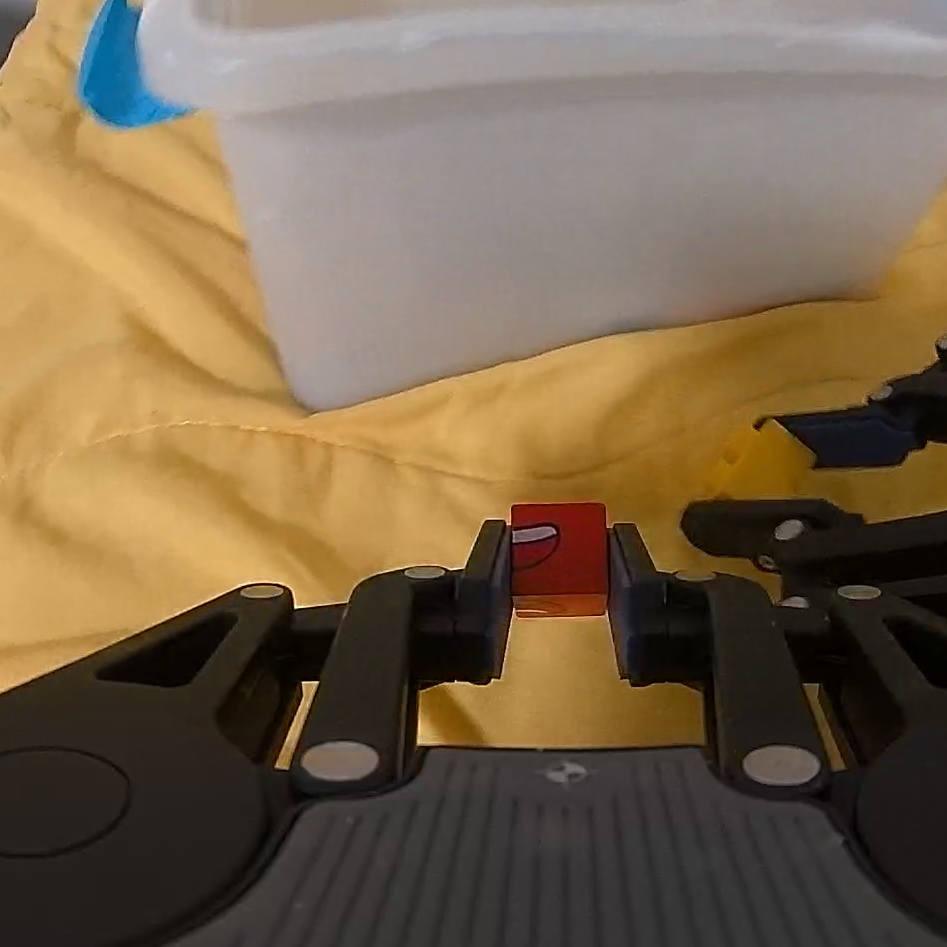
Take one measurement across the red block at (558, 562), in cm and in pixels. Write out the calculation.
Real size ≈ 2.2 cm
Edges: (557, 503), (560, 616)
Size in pixels = √((560 − 557)² + (616 − 503)²) = 113 px
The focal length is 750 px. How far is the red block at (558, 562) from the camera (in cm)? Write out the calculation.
Distance = focal length × real size / size in pixels = 750 × 2.2 / 113 = 14.6 cm
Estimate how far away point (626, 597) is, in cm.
10.6
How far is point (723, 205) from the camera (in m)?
0.21
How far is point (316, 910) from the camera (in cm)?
4.2
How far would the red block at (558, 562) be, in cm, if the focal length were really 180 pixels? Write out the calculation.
Distance = focal length × real size / size in pixels = 180 × 2.2 / 113 = 3.5 cm
